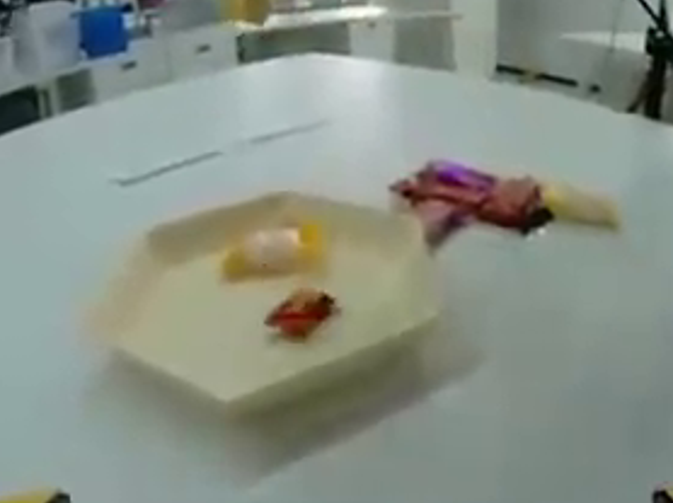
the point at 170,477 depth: 21 cm
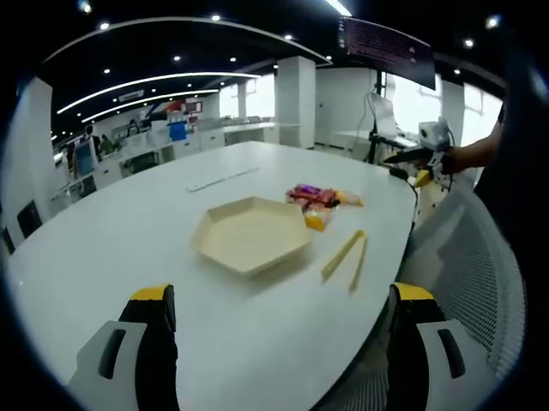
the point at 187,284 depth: 23 cm
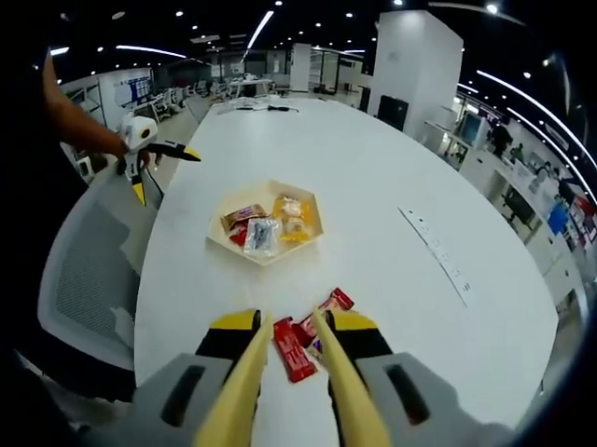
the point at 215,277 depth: 29 cm
